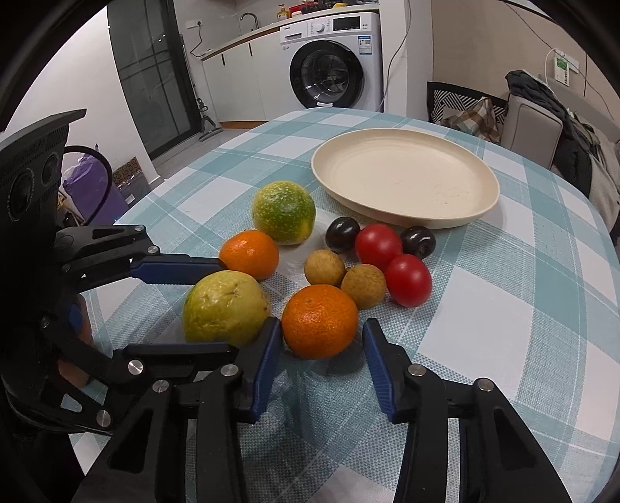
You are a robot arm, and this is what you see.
depth reading for the spot at pixel 266,175 (m) = 0.269
the spot at pixel 244,118 depth from viewpoint (m) = 1.704
farther object (the spot at pixel 168,267 | the spot at pixel 330,177) = spot at pixel 330,177
camera depth of the spot at pixel 435,158 (m) = 0.248
Distance (the spot at pixel 330,177, the spot at pixel 244,118) (m) = 2.024
more remote of the spot at pixel 373,348 and the spot at pixel 275,77 = spot at pixel 275,77
Euclidean the spot at pixel 373,348–the spot at pixel 275,77 (m) = 1.761
